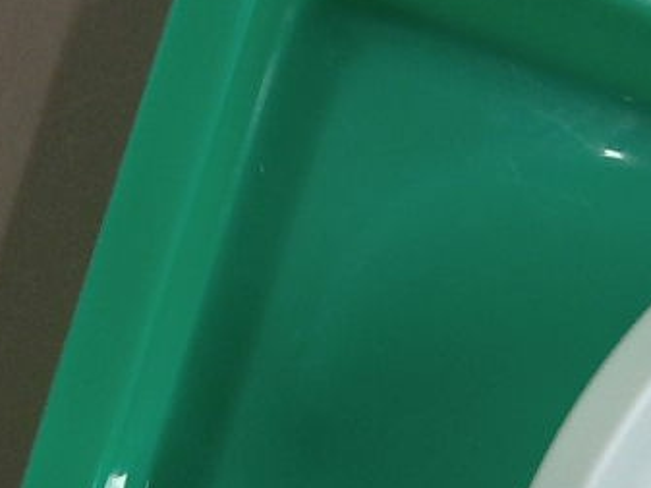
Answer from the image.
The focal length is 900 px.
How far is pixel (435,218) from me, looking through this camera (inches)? 8.5in
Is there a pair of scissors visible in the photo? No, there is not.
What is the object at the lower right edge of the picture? It is a pale, whitish object with a curved edge, only partly in view.
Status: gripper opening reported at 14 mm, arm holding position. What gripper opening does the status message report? 14 mm.
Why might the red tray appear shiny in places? The tray is green, not red.
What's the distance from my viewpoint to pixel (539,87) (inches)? 8.6in
